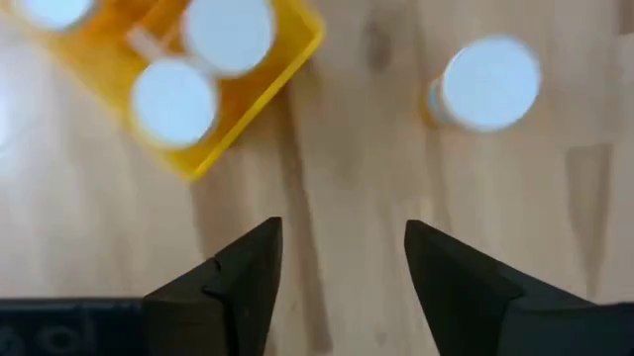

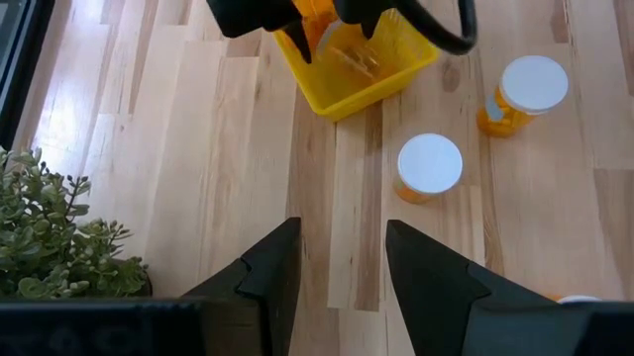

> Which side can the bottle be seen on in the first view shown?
right
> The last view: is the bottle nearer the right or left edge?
right
